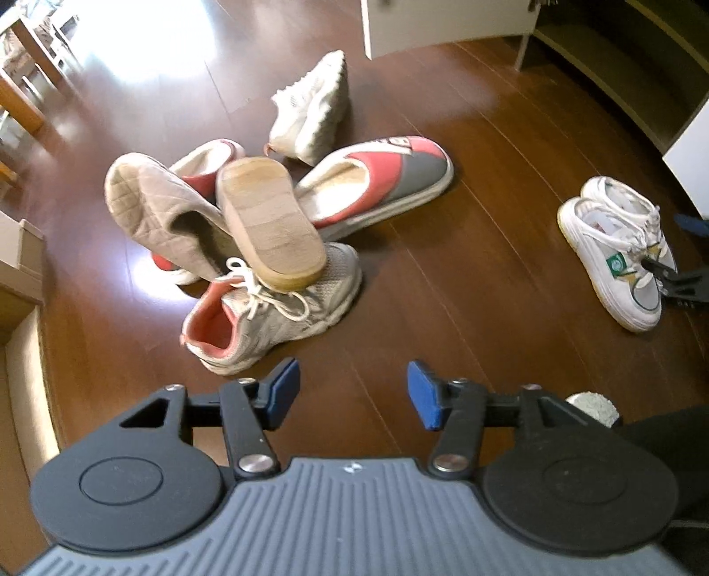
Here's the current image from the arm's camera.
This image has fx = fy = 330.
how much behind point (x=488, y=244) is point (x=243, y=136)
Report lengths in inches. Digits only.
4.2
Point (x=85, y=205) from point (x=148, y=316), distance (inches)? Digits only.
15.6
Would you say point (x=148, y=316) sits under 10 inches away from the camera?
No
